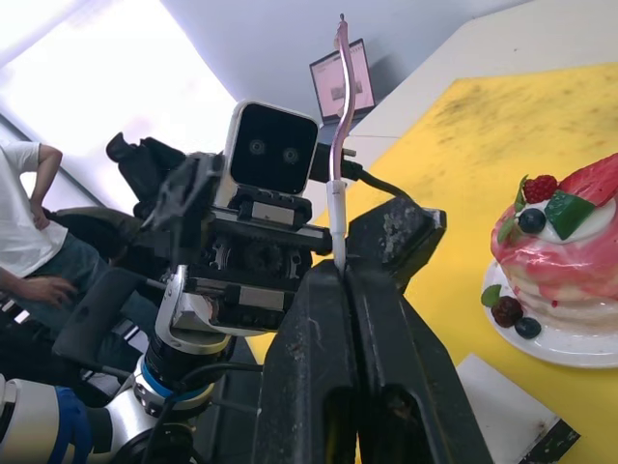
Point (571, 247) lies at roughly 19.9 cm from the camera.
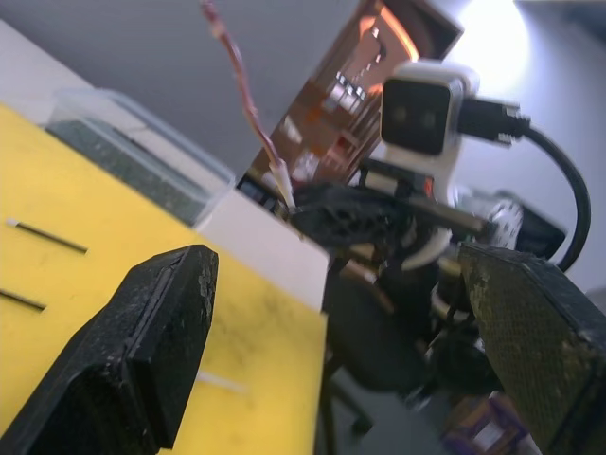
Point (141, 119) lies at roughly 50.8 cm from the camera.
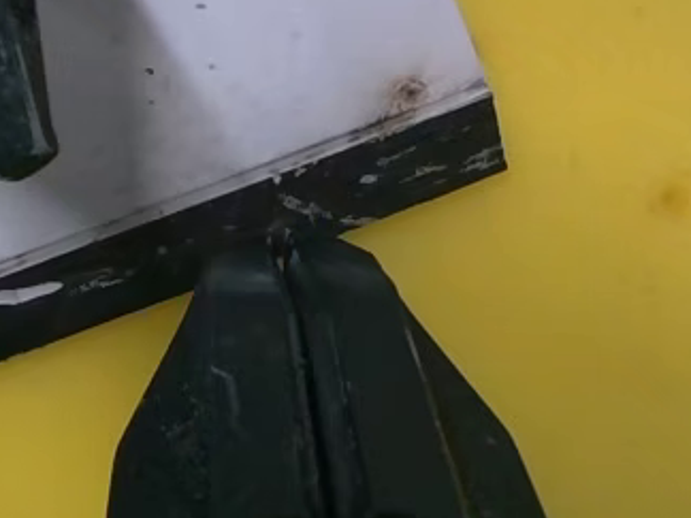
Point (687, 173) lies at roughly 11.3 cm from the camera.
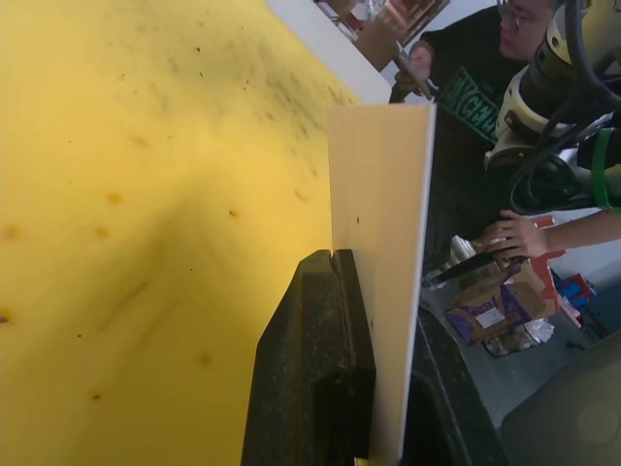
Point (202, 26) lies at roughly 23.3 cm from the camera.
